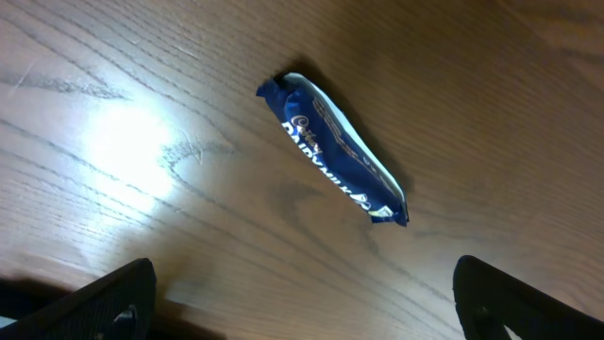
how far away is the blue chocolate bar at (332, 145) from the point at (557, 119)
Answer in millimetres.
188
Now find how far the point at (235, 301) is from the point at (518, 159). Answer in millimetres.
285
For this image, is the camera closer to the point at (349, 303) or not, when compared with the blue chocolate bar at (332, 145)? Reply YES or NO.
NO
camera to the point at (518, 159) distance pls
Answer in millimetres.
257
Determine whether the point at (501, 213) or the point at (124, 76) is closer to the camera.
point at (124, 76)
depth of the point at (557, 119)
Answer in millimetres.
244
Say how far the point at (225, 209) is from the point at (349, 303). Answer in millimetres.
163
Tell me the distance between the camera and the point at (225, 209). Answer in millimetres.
252
